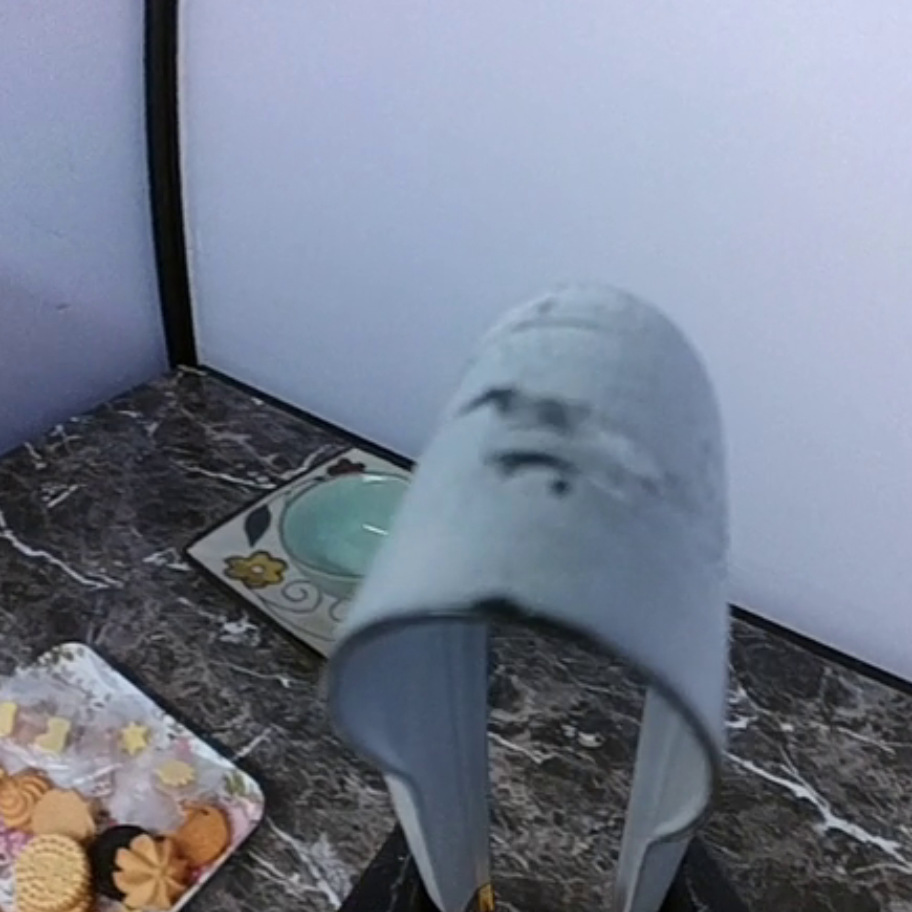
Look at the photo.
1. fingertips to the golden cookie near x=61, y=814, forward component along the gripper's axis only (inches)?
Roughly 5.8 inches ahead of the tips.
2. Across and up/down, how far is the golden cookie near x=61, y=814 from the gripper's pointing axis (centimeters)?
Shift 27.8 centimeters left and 21.8 centimeters down.
